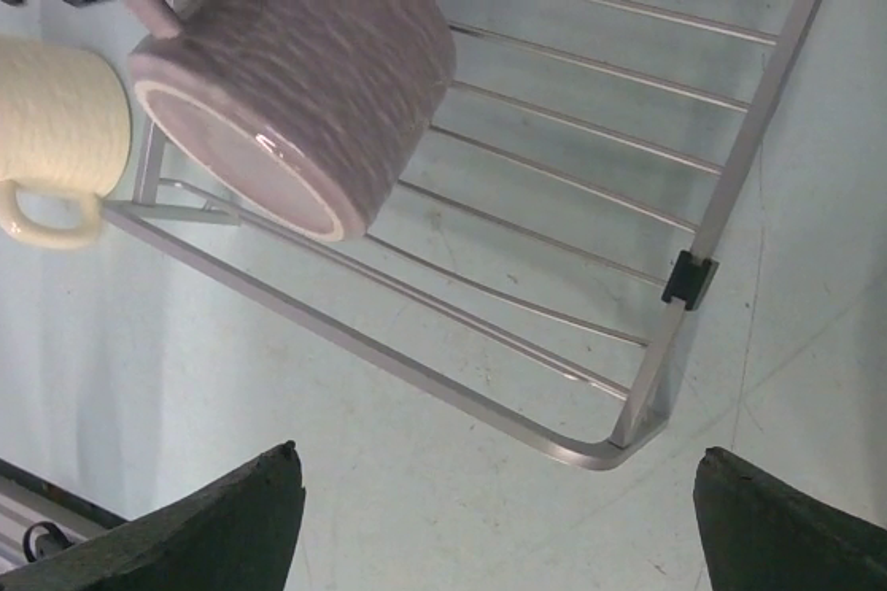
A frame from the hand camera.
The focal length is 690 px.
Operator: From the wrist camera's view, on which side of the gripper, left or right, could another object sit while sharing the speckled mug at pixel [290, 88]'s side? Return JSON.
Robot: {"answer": "left"}
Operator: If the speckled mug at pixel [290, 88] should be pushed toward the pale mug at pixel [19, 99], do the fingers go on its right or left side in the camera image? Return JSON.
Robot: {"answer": "right"}
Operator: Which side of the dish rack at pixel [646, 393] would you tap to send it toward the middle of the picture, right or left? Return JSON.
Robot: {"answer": "right"}
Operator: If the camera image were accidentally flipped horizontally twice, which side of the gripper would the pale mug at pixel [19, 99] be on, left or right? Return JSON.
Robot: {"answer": "left"}
